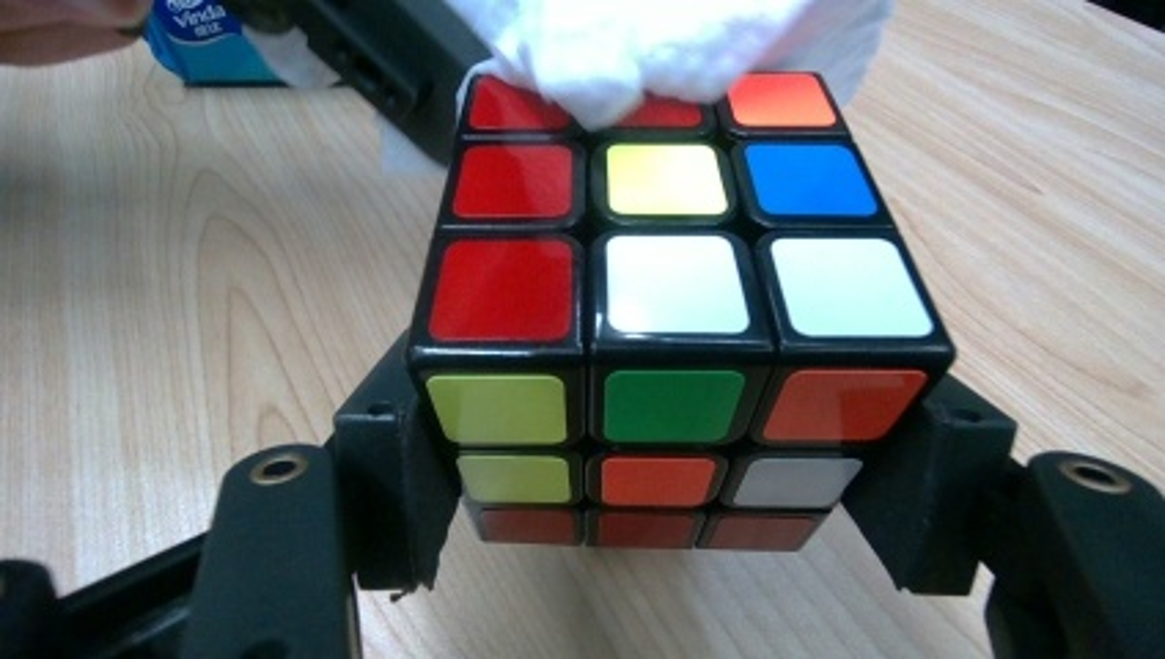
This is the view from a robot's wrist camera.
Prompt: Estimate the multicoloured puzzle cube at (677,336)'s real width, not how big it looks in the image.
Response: 4.9 centimeters

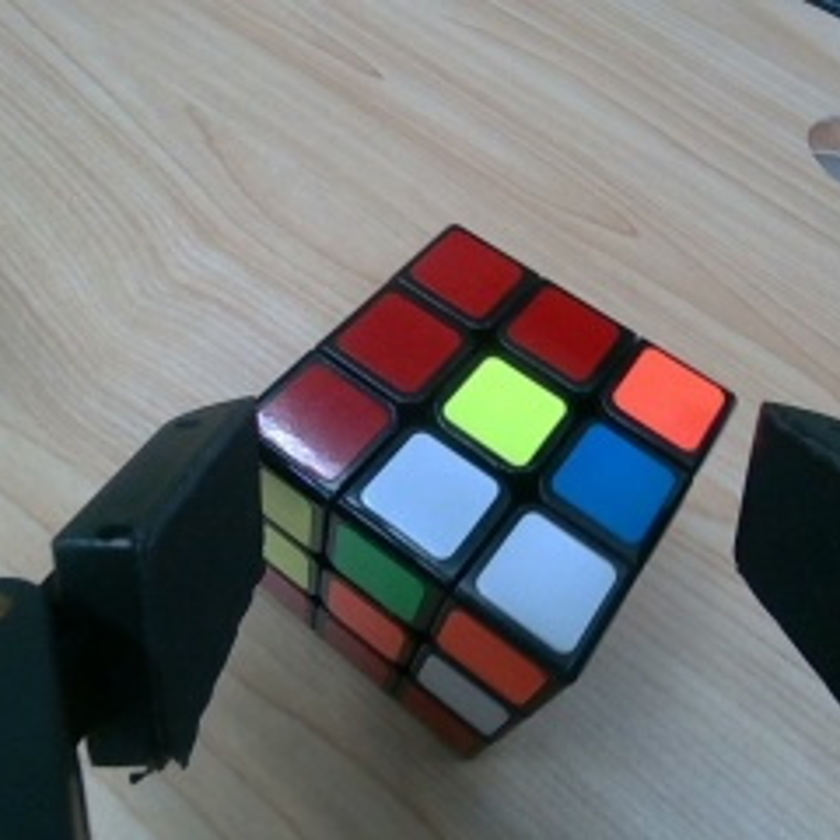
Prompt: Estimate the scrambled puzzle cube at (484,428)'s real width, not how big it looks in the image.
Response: 4.6 centimeters

